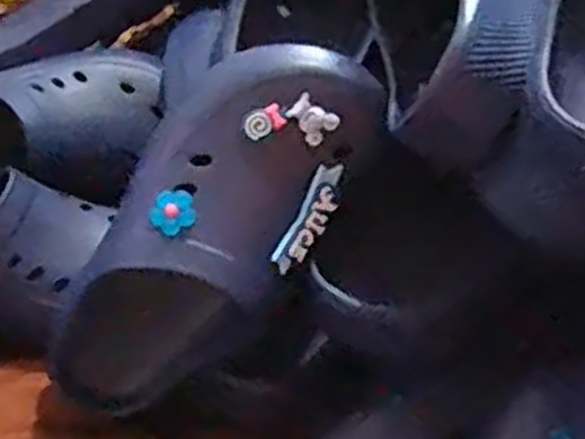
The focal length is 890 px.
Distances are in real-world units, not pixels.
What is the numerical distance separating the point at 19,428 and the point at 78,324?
76 mm

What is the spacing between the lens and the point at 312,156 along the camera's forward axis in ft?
1.635

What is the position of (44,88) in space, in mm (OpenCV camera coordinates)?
(-188, -101, 662)

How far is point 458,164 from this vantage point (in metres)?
0.497

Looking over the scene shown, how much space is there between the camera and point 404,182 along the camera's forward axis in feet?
1.653

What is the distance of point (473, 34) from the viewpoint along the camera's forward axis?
0.442 meters

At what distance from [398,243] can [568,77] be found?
0.134 m

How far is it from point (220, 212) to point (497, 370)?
16.1 centimetres

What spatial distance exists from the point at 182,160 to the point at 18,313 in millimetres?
179

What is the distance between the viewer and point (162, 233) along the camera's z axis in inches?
19.12

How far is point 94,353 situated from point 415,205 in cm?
22.0

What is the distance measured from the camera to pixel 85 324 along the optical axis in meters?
0.567

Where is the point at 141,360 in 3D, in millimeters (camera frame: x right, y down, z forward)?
(-95, 89, 560)

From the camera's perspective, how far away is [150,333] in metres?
0.561

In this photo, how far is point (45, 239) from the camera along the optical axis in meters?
0.591

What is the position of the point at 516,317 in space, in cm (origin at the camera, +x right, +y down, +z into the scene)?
(10.8, 4.9, 49.2)

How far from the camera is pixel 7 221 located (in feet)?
1.860

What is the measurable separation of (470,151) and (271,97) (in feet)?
0.345
